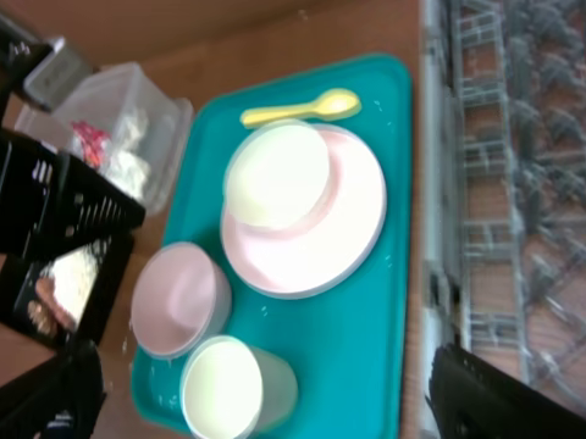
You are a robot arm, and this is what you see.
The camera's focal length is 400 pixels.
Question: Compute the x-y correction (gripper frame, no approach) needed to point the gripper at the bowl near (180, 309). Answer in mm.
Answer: To center the bowl near (180, 309) on the tool axis, the gripper moves 100 mm to the left and 213 mm down.

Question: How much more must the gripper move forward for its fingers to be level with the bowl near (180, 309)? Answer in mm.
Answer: About 298 mm, forward only.

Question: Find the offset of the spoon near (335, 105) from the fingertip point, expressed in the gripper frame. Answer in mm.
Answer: 77 mm to the right, 0 mm up and 392 mm forward, gripper frame.

